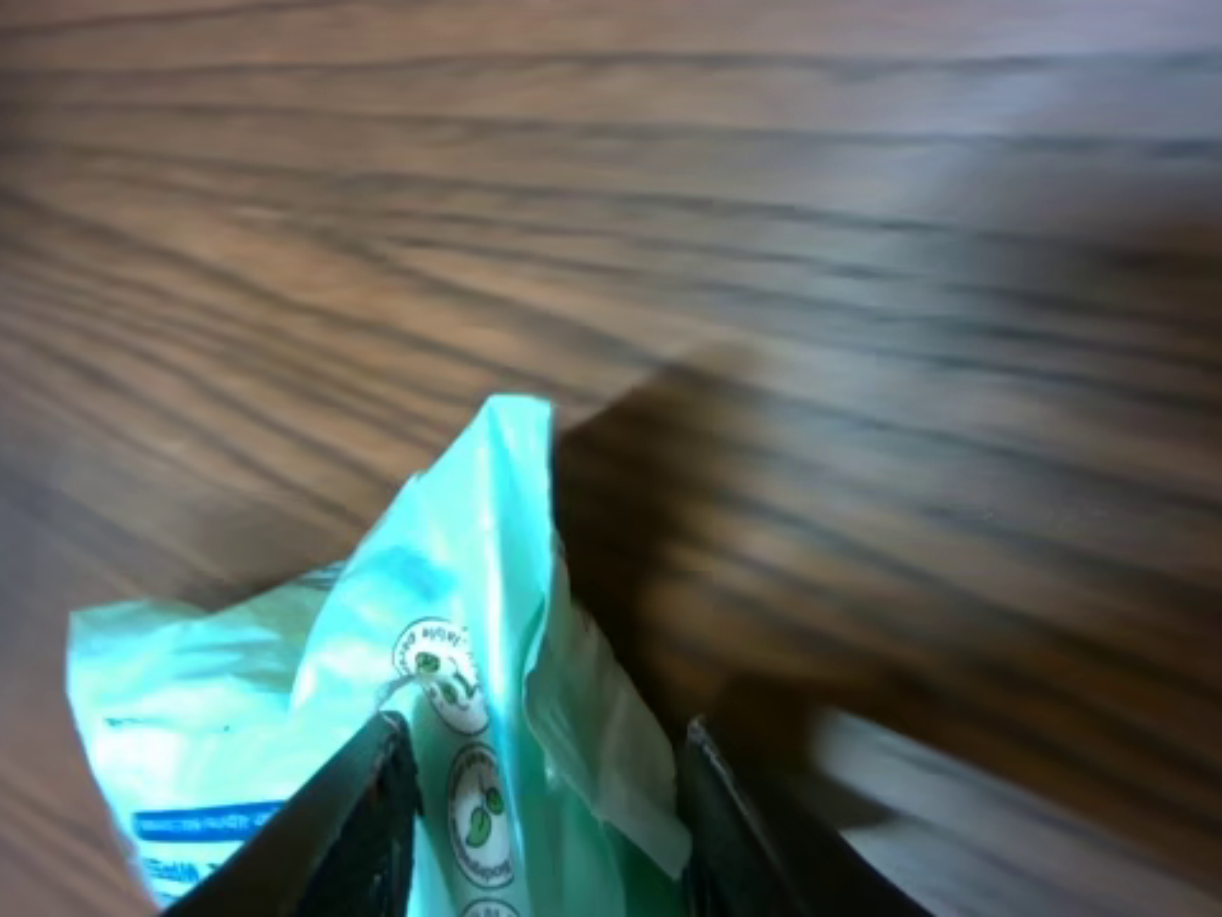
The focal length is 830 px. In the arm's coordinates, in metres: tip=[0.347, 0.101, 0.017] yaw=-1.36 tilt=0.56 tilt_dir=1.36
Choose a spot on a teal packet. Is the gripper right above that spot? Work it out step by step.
Teal packet: pixel (434, 632)
Where the gripper would land: (540, 758)
Gap right in the image ≈ -0.010 m
Gap up in the image ≈ 0.015 m
Image right, in the arm's axes = (cos(yaw), sin(yaw)) = (cos(-1.36), sin(-1.36)) = (0.209, -0.978)
Image up, in the arm's axes = (-sin(yaw), cos(yaw)) = (0.978, 0.209)
Move = gap right * image right + gap up * image up = -0.010 * (0.209, -0.978) + 0.015 * (0.978, 0.209) = (0.013, 0.013) m
New position = tip + move = (0.347, 0.101) + (0.013, 0.013) = (0.360, 0.114) m
Length of the move = sqrt(0.013^2 + 0.013^2) = 0.018 m
Lined up (within 0.02 m)? 0.018 < 0.02, so yes
